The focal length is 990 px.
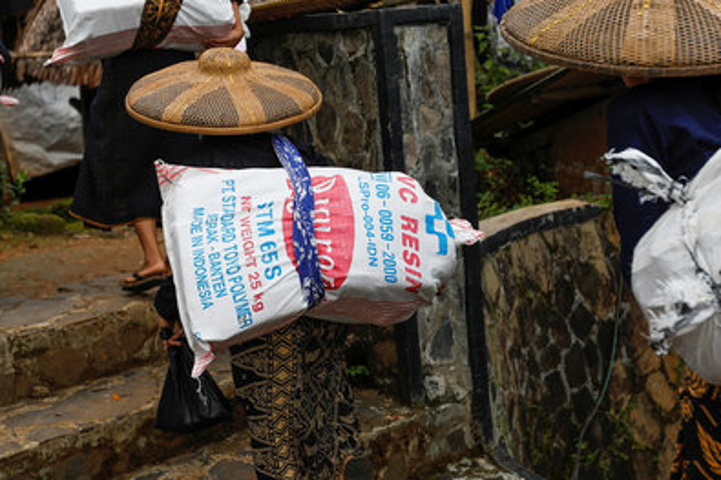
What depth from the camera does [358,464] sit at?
3.49 metres

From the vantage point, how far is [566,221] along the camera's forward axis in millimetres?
5926

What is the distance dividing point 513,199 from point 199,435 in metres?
4.09

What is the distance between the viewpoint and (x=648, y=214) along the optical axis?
7.71 feet

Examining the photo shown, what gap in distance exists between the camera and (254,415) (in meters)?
3.30

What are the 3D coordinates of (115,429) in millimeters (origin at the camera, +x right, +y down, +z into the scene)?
(-967, 747, 3963)

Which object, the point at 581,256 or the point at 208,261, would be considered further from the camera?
the point at 581,256

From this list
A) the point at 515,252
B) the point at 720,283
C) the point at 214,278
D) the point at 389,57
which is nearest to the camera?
the point at 720,283

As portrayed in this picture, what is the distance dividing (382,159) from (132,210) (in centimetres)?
122

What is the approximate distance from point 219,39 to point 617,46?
7.76 ft

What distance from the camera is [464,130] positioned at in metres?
4.47

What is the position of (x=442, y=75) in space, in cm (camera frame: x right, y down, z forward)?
(37, -74, 441)

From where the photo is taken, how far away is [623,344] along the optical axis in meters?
6.19

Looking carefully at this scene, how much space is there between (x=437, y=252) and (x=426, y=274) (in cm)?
9

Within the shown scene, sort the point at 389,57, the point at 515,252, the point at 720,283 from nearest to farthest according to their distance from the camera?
the point at 720,283 < the point at 389,57 < the point at 515,252

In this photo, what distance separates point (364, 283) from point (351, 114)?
5.23ft

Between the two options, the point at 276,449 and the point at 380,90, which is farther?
the point at 380,90

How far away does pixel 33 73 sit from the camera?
938cm

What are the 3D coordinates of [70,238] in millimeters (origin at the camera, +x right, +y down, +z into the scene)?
(-2218, -15, 7561)

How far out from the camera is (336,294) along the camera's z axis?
3094 mm

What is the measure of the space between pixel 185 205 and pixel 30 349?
1755 mm

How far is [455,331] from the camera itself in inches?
180

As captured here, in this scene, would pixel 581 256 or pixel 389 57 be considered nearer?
pixel 389 57
